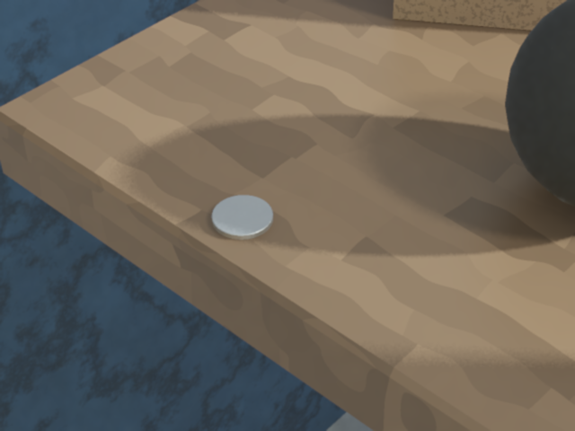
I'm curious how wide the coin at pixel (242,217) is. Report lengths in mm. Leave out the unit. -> 18
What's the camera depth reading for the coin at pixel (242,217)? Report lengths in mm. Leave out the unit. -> 334
